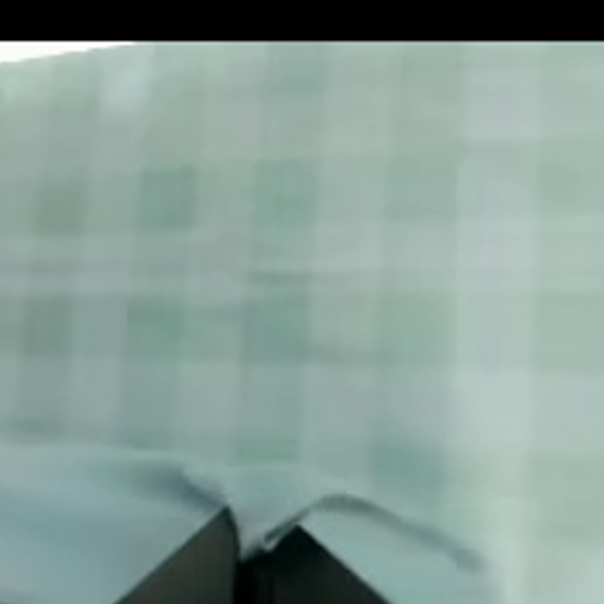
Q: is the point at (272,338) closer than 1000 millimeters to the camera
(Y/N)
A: Y.
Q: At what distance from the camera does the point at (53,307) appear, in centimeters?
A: About 50.0 centimeters.
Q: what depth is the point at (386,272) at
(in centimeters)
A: About 44.1 centimeters.
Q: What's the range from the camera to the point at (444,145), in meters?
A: About 0.448 meters.
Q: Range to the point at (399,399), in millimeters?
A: About 422 millimeters.
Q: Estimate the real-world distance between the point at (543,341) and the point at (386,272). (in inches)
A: About 3.6 inches.
